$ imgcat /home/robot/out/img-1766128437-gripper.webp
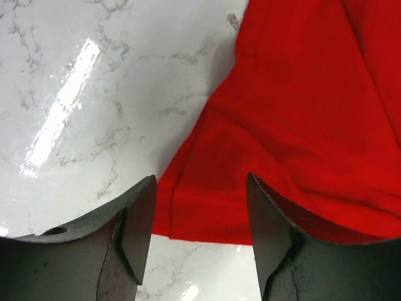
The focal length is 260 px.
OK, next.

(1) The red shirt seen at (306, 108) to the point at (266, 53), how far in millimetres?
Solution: They're about 51 mm apart.
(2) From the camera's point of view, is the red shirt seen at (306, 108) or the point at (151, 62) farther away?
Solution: It would be the red shirt seen at (306, 108).
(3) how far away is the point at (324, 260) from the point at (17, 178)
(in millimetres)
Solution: Straight line: 173 mm.
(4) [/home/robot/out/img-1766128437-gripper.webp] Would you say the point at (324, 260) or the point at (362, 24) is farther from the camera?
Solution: Probably the point at (362, 24).
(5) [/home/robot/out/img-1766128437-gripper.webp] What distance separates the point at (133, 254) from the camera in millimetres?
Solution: Its depth is about 101 mm.
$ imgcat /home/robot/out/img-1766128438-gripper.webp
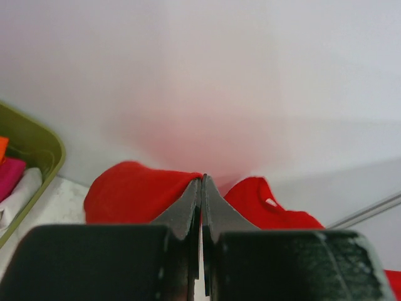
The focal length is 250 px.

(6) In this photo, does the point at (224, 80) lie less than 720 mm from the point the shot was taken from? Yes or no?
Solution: yes
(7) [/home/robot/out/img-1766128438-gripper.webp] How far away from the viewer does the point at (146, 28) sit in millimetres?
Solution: Around 417 mm.
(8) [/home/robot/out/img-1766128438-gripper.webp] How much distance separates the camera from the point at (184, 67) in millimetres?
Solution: Somewhere near 469 mm.
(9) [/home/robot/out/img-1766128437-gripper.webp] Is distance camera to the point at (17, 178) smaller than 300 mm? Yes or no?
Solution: yes
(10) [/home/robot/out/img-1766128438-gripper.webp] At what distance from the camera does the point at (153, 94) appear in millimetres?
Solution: 508 mm from the camera.
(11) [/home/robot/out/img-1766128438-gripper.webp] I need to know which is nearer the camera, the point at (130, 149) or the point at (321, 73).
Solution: The point at (321, 73) is closer.
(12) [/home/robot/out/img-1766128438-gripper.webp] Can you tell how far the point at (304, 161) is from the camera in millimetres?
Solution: Roughly 670 mm.
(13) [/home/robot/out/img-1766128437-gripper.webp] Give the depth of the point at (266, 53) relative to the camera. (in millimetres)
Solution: The depth is 169 mm.
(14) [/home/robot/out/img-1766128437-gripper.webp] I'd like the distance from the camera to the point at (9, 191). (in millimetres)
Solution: Its depth is about 160 mm.
